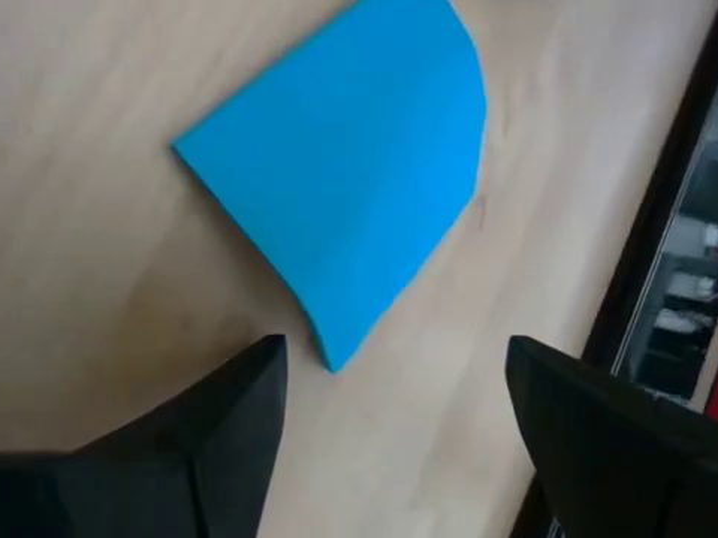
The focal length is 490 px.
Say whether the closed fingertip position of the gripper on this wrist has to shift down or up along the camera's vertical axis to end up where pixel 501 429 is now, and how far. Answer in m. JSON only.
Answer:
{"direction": "down", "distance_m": 0.071}

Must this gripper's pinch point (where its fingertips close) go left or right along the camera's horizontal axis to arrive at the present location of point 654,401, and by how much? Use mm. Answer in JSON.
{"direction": "right", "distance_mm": 35}

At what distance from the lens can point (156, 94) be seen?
92mm

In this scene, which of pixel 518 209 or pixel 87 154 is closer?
pixel 87 154

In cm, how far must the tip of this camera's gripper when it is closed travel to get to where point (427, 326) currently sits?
8.1

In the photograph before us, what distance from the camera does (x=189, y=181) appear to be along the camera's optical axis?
100 mm

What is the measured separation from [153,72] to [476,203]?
0.441ft

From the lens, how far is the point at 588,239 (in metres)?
0.312

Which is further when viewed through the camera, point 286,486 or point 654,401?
point 286,486

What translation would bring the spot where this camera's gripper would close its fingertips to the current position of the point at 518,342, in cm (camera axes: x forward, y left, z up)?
(-0.8, -2.5, 0.4)

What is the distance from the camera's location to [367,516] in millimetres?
186

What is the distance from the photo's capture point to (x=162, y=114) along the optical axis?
9.3 centimetres

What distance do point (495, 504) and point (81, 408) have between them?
0.270 metres

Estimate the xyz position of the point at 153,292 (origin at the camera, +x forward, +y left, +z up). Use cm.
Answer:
(10.1, 4.3, -0.5)

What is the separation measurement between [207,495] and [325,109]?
9.0cm

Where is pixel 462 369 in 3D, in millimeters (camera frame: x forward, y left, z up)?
(219, -47, -46)

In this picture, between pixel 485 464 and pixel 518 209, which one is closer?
pixel 518 209

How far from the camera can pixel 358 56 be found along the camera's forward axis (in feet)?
0.405

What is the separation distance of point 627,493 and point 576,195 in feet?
0.781

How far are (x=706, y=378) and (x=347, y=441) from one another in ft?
7.623

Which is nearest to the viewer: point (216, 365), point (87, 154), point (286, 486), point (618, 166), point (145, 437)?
point (145, 437)

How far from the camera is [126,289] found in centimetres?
9.5

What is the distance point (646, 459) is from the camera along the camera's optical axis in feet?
0.207

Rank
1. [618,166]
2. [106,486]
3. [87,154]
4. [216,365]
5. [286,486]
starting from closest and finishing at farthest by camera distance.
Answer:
[106,486], [87,154], [216,365], [286,486], [618,166]

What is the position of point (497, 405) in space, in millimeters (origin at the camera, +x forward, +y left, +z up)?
(259, -73, -73)

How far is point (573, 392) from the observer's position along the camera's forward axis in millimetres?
79

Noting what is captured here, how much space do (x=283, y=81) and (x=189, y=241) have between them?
0.137ft
